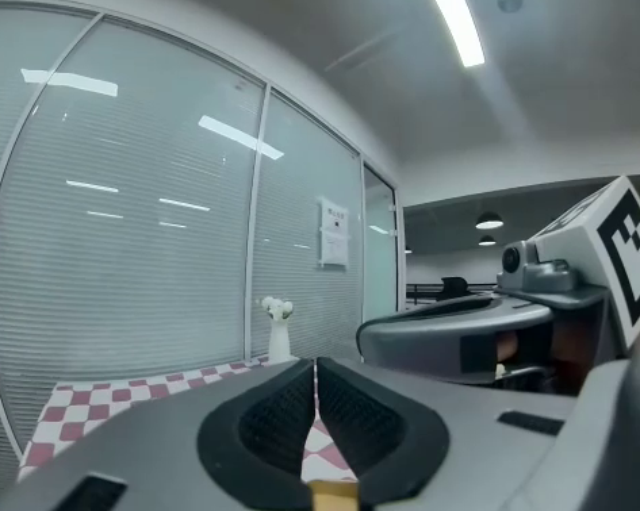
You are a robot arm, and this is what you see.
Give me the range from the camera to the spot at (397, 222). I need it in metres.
2.509 metres
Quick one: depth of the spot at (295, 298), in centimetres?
116.8 centimetres
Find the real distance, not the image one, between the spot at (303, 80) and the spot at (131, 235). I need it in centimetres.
164.1 centimetres
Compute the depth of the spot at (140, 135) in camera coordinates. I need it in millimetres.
583 millimetres
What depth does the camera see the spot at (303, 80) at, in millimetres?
1331 millimetres
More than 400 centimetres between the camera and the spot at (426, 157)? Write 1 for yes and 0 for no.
0
